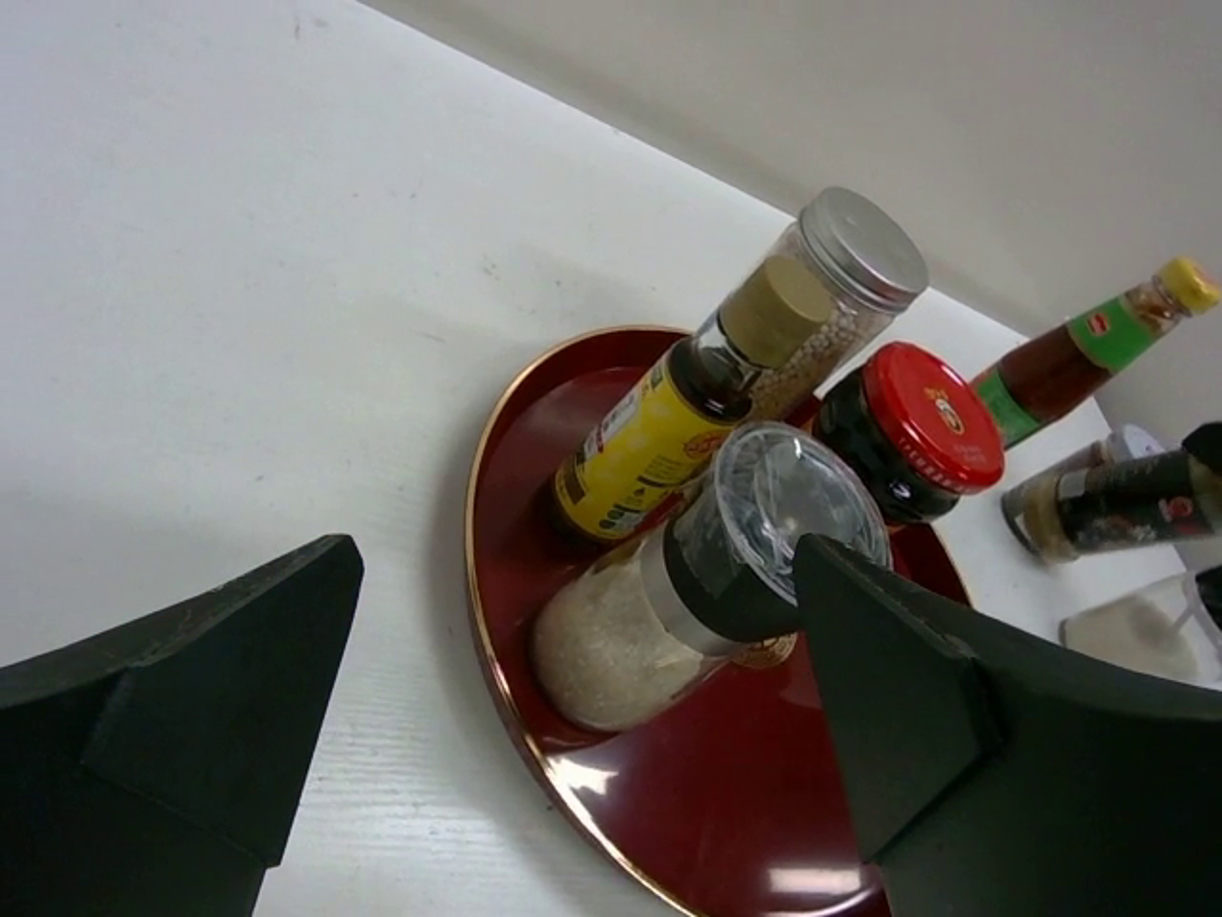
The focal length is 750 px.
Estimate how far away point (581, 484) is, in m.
0.303
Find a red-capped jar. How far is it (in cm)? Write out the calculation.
Pixel: (902, 419)
Opposite edges: (860, 367), (961, 496)
Size in pixels = √((961 − 860)² + (496 − 367)²) = 164 px
Actual size ≈ 5.9 cm
Distance = focal length × actual size ÷ size in pixels = 750 × 5.9 ÷ 164 = 27.0 cm
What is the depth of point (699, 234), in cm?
53.9
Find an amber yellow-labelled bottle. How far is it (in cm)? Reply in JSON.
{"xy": [655, 440], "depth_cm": 27.2}
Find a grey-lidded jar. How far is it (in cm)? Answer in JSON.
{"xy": [871, 268], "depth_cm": 28.1}
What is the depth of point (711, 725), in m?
0.318
